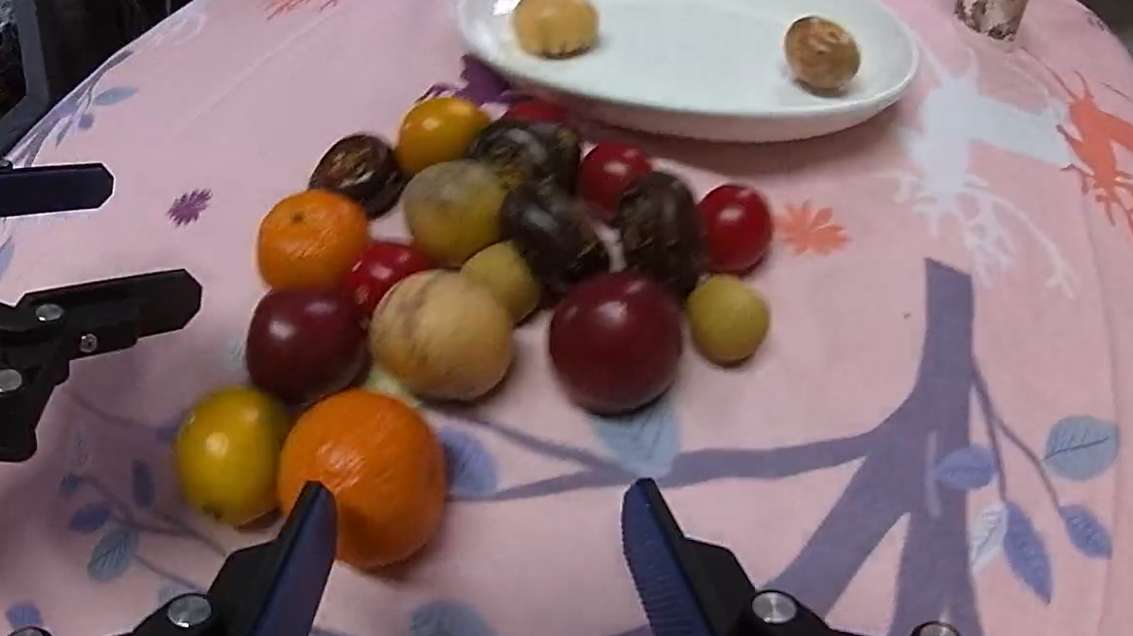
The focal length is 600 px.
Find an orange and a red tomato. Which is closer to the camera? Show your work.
Orange: at (363, 446), depth ≈ 14.2 cm
Red tomato: at (736, 217), depth ≈ 18.8 cm
Comparison: 14.2 < 18.8
Closer to the camera: orange
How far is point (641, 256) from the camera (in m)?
0.179
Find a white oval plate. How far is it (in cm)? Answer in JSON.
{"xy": [693, 12], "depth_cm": 31.5}
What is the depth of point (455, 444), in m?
0.181
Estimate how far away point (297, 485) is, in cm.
14.2
